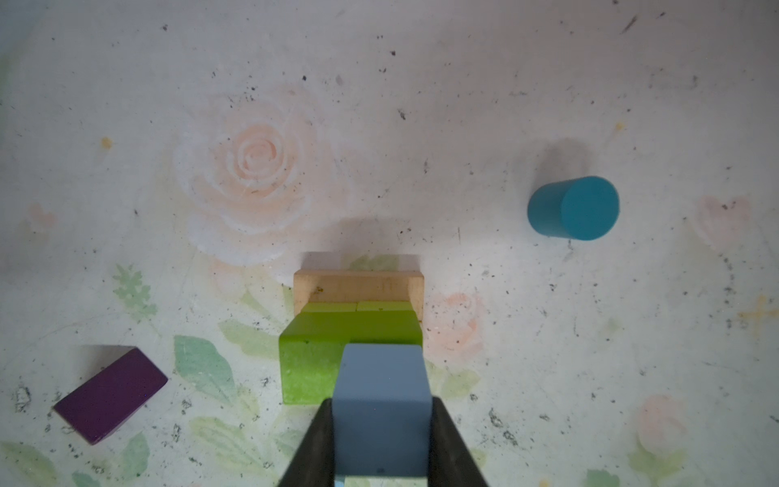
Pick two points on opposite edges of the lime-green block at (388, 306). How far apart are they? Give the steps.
Actual span: about 3.0 cm
Edge pixels: (356, 306), (411, 306)
Span in the image = 411 - 356 = 55 px
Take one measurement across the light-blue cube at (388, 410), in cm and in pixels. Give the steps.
Actual span: about 3.0 cm
Edge pixels: (332, 409), (431, 411)
Span in the image = sqrt((431 - 332)^2 + (411 - 409)^2) = 99 px
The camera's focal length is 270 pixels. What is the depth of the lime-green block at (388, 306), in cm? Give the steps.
Depth = focal length * actual span / span in the image = 270 * 3.0 / 55 = 14.7 cm
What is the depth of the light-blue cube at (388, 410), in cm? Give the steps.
Depth = focal length * actual span / span in the image = 270 * 3.0 / 99 = 8.2 cm
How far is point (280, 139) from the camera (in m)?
0.158
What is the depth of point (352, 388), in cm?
8.6
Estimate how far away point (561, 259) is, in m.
0.170
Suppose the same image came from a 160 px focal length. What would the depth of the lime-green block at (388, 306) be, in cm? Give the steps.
Depth = focal length * actual span / span in the image = 160 * 3.0 / 55 = 8.7 cm
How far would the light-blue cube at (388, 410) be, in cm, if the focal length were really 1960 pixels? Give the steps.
Depth = focal length * actual span / span in the image = 1960 * 3.0 / 99 = 59.4 cm
